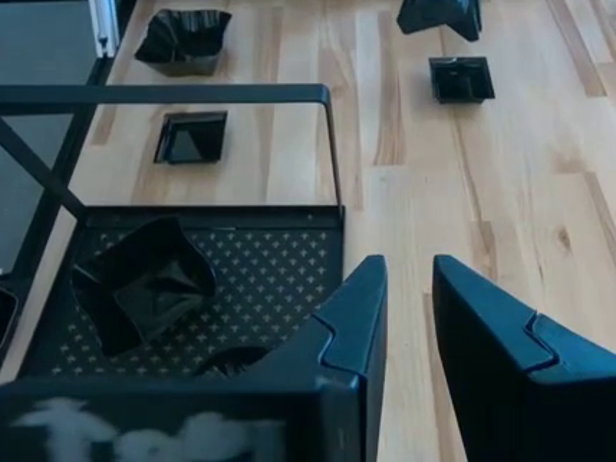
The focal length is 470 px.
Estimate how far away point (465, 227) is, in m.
0.41
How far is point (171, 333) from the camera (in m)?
0.36
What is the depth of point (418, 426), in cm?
32.1
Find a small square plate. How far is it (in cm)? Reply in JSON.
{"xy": [191, 141], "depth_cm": 45.2}
